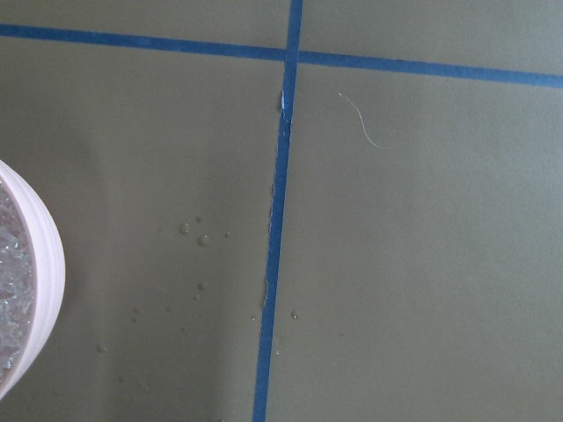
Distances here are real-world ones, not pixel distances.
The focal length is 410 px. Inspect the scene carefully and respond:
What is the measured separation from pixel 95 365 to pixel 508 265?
339 mm

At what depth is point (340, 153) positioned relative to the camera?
329 millimetres

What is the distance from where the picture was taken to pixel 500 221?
0.329 metres

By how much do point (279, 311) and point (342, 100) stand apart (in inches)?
7.00

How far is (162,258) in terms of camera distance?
324 millimetres

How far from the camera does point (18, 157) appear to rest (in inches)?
12.80

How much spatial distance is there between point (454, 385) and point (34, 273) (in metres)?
0.311

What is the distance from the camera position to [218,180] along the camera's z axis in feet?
1.073

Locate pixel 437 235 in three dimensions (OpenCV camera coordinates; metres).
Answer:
(0.125, 0.021, 0.328)

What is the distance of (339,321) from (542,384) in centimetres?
17.2

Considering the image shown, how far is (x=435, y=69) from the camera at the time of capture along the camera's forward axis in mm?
332

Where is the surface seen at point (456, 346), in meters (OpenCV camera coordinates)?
(0.140, 0.110, 0.325)

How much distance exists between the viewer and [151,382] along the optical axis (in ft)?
1.052

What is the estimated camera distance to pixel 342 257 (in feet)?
1.071

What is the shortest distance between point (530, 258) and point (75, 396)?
1.247ft

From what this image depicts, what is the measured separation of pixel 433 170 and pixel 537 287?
0.126 meters

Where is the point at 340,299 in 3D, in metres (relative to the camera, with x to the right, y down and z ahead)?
(0.047, 0.072, 0.325)

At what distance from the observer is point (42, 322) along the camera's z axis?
0.240m
